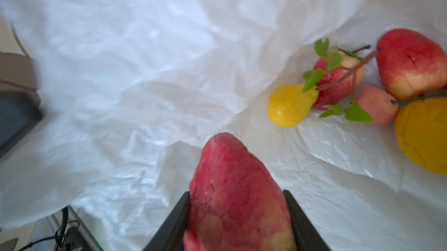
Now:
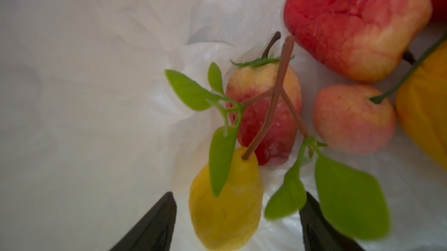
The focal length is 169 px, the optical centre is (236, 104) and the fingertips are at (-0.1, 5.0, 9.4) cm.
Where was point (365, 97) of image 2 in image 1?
[388, 98]
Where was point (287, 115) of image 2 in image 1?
[347, 85]
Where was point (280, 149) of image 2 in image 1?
[330, 100]
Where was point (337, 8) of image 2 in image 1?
[408, 53]
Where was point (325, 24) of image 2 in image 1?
[397, 56]
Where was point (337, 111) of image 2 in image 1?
[372, 95]
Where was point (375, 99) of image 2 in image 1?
[392, 101]
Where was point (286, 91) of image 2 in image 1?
[356, 74]
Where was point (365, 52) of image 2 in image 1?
[403, 79]
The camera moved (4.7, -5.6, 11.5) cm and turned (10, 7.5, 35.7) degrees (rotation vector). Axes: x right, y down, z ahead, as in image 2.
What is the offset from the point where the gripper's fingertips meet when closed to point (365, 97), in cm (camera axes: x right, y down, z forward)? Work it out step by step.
In image 1: (388, 98)
Lens distortion: small
Without the rotation = (388, 98) rotated by (-10, -7.5, -35.7) degrees = (330, 54)
Parallax in y = 54 - 97 = -43 px
Pixels from centre = 54 - 104 = -50 px
Depth = (focal length · move down - pixels from centre · move ahead) / parallax = (169 · (-5.6) - (-50) · 11.5) / (-43) = (-946.4 - (-575)) / (-43) = -371.4 / (-43) = 8.6 cm
Right of the camera = (x - centre x) · depth / focal length = (365 - 236) · 8.6 / 169 = 6.6 cm
Down from the camera = (y - centre y) · depth / focal length = (97 - 104) · 8.6 / 169 = -0.4 cm
From the fingertips = (right, down, depth) - fingertips = (6.6, -0.4, 8.6) - (-0.1, 5.0, 9.4) = (6.7, -5.4, -0.8) cm
Between the fingers? no
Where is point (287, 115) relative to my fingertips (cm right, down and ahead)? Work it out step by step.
In image 1: (347, 85)
Lens distortion: small
Without the rotation = (347, 85) rotated by (-10, -7.5, -35.7) degrees = (296, 64)
Parallax in y = 64 - 115 = -51 px
Pixels from centre = 64 - 104 = -40 px
Depth = (focal length · move down - pixels from centre · move ahead) / parallax = (169 · (-5.6) - (-40) · 11.5) / (-51) = (-946.4 - (-460)) / (-51) = -486.4 / (-51) = 9.5 cm
Right of the camera = (x - centre x) · depth / focal length = (287 - 236) · 9.5 / 169 = 2.9 cm
Down from the camera = (y - centre y) · depth / focal length = (115 - 104) · 9.5 / 169 = 0.6 cm
From the fingertips = (right, down, depth) - fingertips = (2.9, 0.6, 9.5) - (-0.1, 5.0, 9.4) = (3.0, -4.4, 0.1) cm
Between the fingers? no
